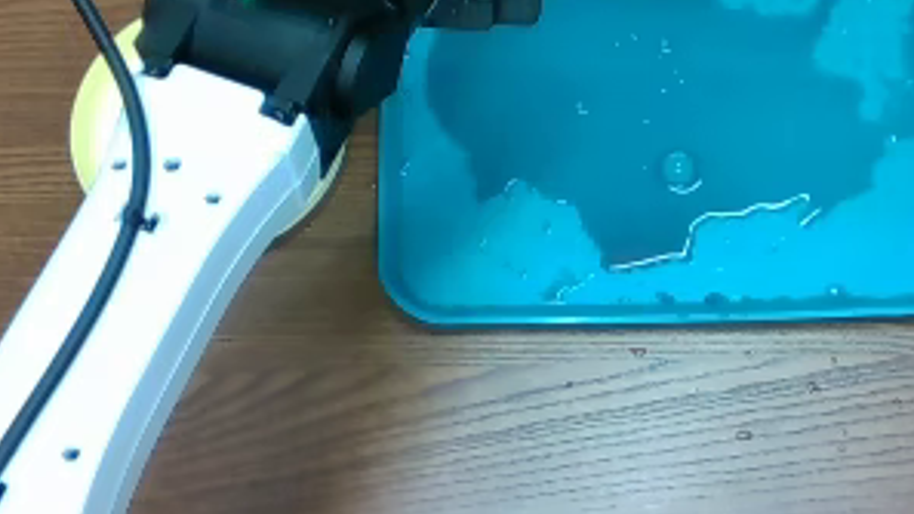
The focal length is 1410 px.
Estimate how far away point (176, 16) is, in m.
0.495
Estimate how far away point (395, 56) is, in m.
0.544
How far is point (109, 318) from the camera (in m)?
0.441
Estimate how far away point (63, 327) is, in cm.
44.0
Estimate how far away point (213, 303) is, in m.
0.480
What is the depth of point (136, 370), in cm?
43.9
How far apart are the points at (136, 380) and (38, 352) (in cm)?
3.1
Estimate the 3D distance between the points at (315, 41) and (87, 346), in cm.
12.9
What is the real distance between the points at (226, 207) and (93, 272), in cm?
4.7
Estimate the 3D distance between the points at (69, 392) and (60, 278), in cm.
4.0
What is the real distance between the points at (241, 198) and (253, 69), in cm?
4.7
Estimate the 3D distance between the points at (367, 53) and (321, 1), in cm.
2.5
